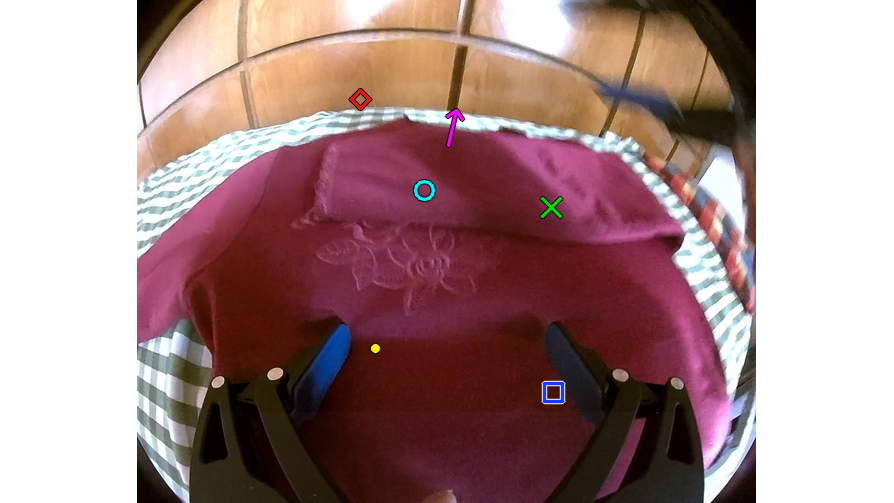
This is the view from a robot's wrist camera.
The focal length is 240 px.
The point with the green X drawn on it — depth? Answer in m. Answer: 0.152 meters.
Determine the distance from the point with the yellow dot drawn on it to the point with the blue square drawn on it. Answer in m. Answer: 0.086 meters.
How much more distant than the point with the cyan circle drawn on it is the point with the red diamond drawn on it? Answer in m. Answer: 0.177 meters.
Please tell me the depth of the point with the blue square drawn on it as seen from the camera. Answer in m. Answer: 0.092 meters.
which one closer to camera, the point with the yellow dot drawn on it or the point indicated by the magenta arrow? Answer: The point with the yellow dot drawn on it.
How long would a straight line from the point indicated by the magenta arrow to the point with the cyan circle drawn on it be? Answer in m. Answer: 0.320 meters.
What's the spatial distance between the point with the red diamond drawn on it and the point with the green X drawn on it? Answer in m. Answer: 0.362 meters.
